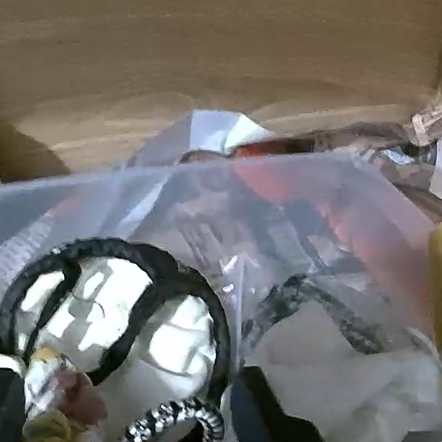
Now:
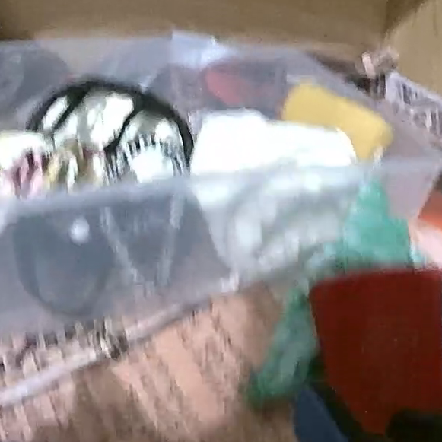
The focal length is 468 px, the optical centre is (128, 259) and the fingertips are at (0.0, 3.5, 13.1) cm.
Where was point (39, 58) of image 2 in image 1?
[15, 195]
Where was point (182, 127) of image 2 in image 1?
[214, 305]
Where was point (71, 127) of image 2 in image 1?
[62, 311]
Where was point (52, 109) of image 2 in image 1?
[35, 287]
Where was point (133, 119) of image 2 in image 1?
[145, 302]
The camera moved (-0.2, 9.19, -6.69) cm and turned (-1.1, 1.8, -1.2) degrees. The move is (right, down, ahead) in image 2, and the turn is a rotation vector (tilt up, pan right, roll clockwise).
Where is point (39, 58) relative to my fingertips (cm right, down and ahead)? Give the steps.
Same point in image 1: (15, 195)
Lens distortion: too large to triangulate
Depth by eye ~ 25.6 cm
Right of the camera ~ -5.3 cm
Down from the camera ~ -11.9 cm
From the fingertips = (right, down, depth) - fingertips = (-5.3, -11.9, 25.6) - (0.0, 3.5, 13.1) = (-5.3, -15.4, 12.5) cm
Between the fingers? no
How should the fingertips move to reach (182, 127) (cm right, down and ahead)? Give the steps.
Same point in image 1: (214, 305)
Lens distortion: small
Corrected for the turn = (214, 305) rotated by (1.1, -1.8, 1.2) degrees = (198, 297)
Parallax in y = 297 - 127 = 170 px
Pixels from centre = 297 - 259 = 38 px
Depth = (focal length * move down - pixels from centre * move ahead) / parallax = (468 * 9.19 - 38 * (-6.69)) / 170 = (4300.92 - (-254.22)) / 170 = 4555.14 / 170 = 26.8 cm
Right of the camera ~ 3.2 cm
Down from the camera ~ -7.8 cm
From the fingertips = (right, down, depth) - fingertips = (3.2, -7.8, 26.8) - (0.0, 3.5, 13.1) = (3.2, -11.3, 13.7) cm
Between the fingers? no
